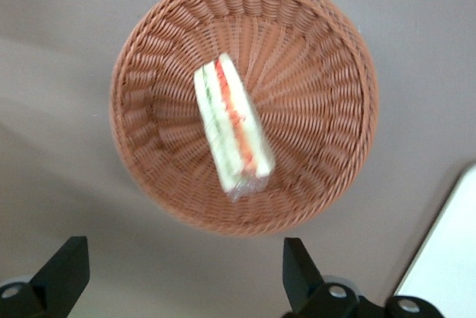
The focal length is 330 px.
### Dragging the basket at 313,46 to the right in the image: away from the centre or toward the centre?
Away from the centre.

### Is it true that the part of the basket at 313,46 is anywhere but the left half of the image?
Yes.

